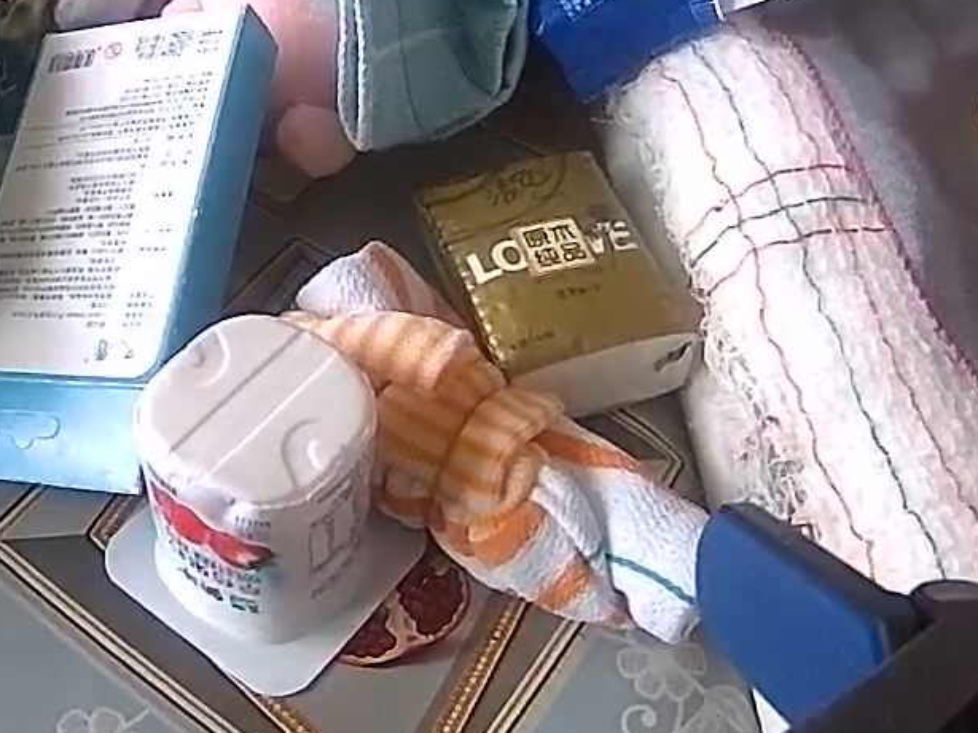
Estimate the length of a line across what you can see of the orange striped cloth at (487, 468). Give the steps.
Actual size ≈ 4.5 cm
Edges: (432, 534), (549, 395)
Size in pixels = sqrt((549 - 432)^2 + (534 - 395)^2) = 182 px
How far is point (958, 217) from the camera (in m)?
0.31
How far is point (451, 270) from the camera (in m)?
0.33
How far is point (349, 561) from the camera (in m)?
0.27
